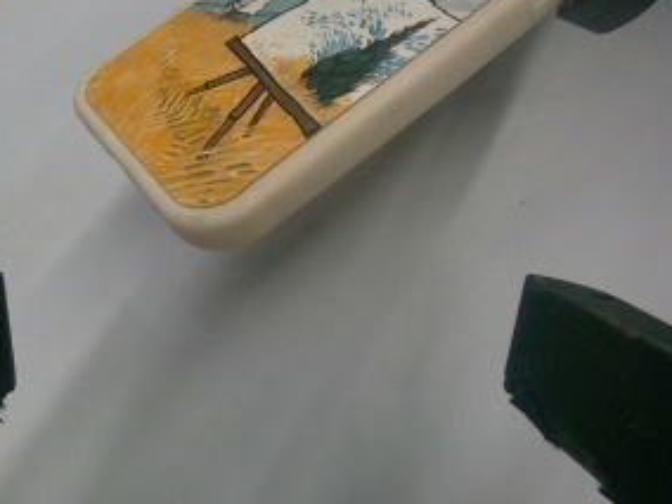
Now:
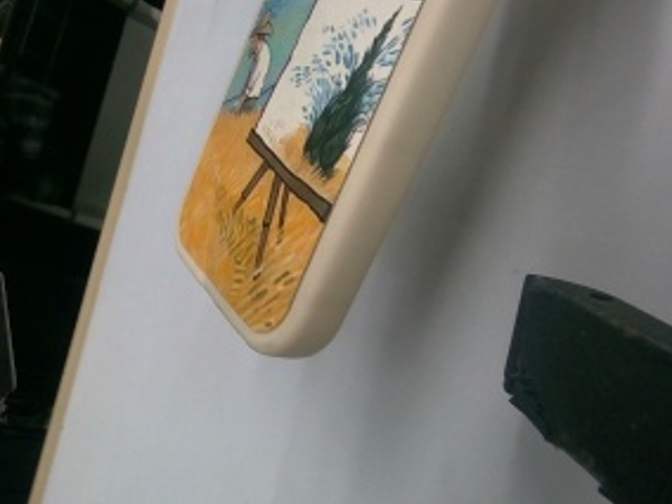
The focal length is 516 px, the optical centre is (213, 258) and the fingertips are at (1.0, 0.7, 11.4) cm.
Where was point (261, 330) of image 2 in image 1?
[191, 204]
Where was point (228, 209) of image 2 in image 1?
[179, 90]
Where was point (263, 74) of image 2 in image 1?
[264, 1]
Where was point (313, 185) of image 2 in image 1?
[304, 105]
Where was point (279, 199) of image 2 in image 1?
[257, 102]
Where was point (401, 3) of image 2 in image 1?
[438, 15]
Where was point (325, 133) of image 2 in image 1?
[331, 71]
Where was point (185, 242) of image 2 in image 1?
[93, 100]
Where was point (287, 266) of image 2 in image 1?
[249, 158]
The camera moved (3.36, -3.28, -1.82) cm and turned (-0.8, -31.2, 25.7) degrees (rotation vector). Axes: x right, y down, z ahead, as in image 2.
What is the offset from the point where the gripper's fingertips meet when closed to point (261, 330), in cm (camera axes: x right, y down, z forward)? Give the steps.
Match in image 1: (191, 204)
Lens distortion: small
With the camera's turn undone = (191, 204) rotated by (0.8, 31.2, -25.7) degrees = (457, 138)
Disparity in x = 457 − 261 = 196 px
Pixels from centre = 457 − 213 = 244 px
Depth = (focal length × move right − pixels from centre × move ahead) ÷ disparity = (516 × 3.36 − 244 × (-1.82)) ÷ 196 = (1733.76 − (-444.08)) ÷ 196 = 2177.84 ÷ 196 = 11.1 cm
Right of the camera = (x − centre x) × depth ÷ focal length = (261 − 213) × 11.1 ÷ 516 = 1.0 cm
Down from the camera = (y − centre y) × depth ÷ focal length = (330 − 258) × 11.1 ÷ 516 = 1.5 cm
Offset = (right, down, depth) − fingertips = (1.0, 1.5, 11.1) − (1.0, 0.7, 11.4) = (0.0, 0.8, -0.3) cm
Would the fingertips close on that exact spot? yes
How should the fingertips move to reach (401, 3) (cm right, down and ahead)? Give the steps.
Match in image 1: (438, 15)
Lens distortion: small
With the camera's turn undone = (438, 15) rotated by (0.8, 31.2, -25.7) degrees = (689, -293)
Disparity in y = -293 − 3 = -296 px
Pixels from centre = -293 − 258 = -551 px
Depth = (focal length × move down − pixels from centre × move ahead) ÷ disparity = (516 × (-3.28) − (-551) × (-1.82)) ÷ (-296) = (-1692.48 − 1002.82) ÷ (-296) = -2695.3 ÷ (-296) = 9.1 cm
Right of the camera = (x − centre x) × depth ÷ focal length = (401 − 213) × 9.1 ÷ 516 = 3.3 cm
Down from the camera = (y − centre y) × depth ÷ focal length = (3 − 258) × 9.1 ÷ 516 = -4.5 cm
Offset = (right, down, depth) − fingertips = (3.3, -4.5, 9.1) − (1.0, 0.7, 11.4) = (2.3, -5.2, -2.3) cm
Would the fingertips close on that exact spot? no
